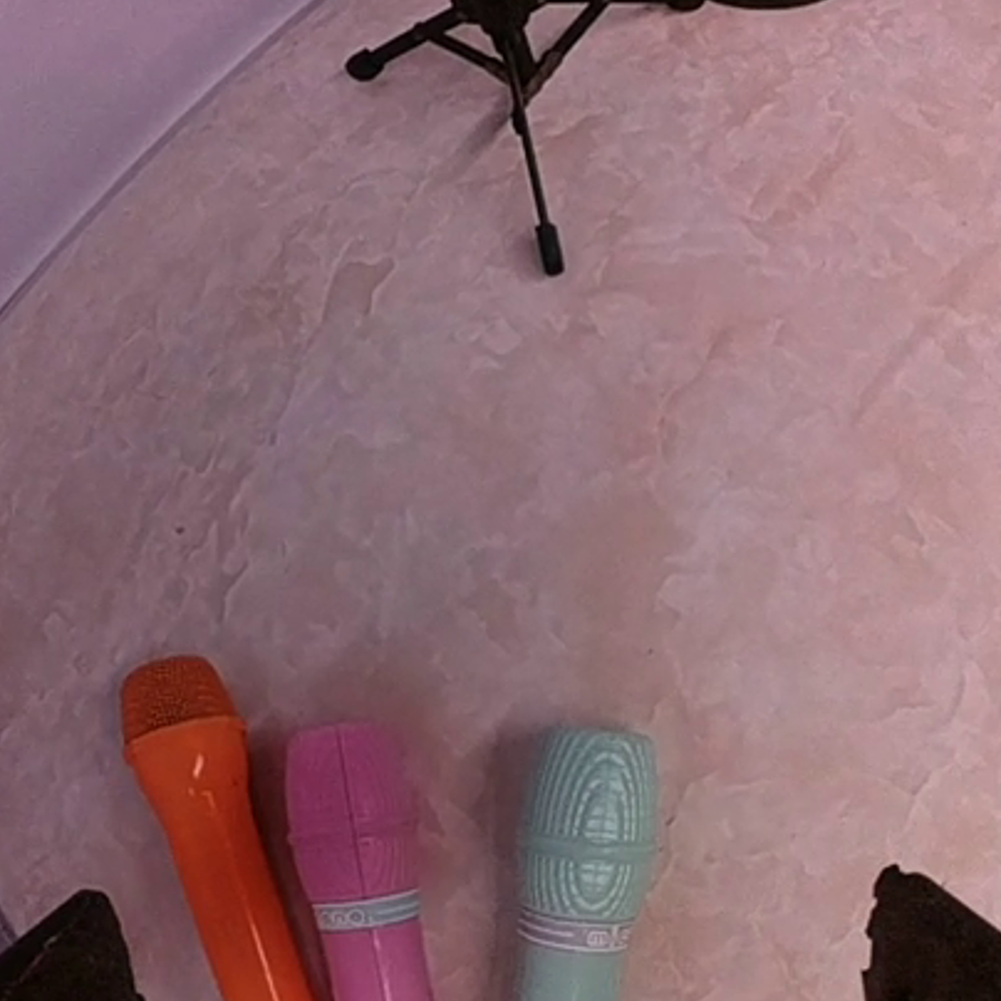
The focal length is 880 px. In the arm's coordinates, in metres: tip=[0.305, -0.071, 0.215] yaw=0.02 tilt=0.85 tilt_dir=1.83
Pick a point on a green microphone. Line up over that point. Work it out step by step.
Green microphone: at (588, 841)
Going straight down, the gripper lands at: (652, 862)
Offset right in the picture: about -0.018 m
Offset up in the picture: about 0.008 m
Picture right, in the arm's axes = (cos(yaw), sin(yaw)) = (cos(0.02), sin(0.02)) = (1.000, 0.020)
Picture up, in the arm's axes = (-sin(yaw), cos(yaw)) = (-0.020, 1.000)
Move = offset right * picture right + offset up * picture up = -0.018 * (1.000, 0.020) + 0.008 * (-0.020, 1.000) = (-0.018, 0.008) m
Target = tip + move = (0.305, -0.071) + (-0.018, 0.008) = (0.287, -0.063) m
Length of the move = sqrt((-0.018)^2 + 0.008^2) = 0.01970 m
Already lined up (within 0.02 m)? 0.01970 < 0.02, so yes
